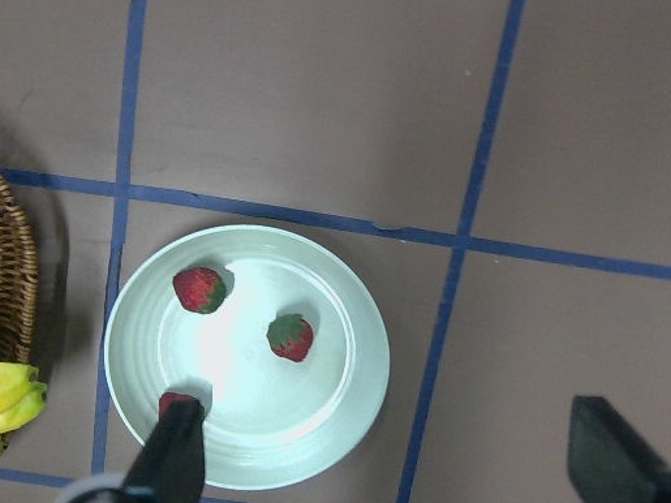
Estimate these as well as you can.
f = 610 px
1. Tell me the distance between the camera and the surface at (441, 291).
439 millimetres
2. Does the surface at (465, 16) fall at a range of less than 200 millimetres from the camera?
no
3. What distance is the surface at (566, 179) from the camera at?
422 millimetres
4. Roughly how far is the surface at (343, 120) from the surface at (465, 16) in the actual scene?
104 millimetres
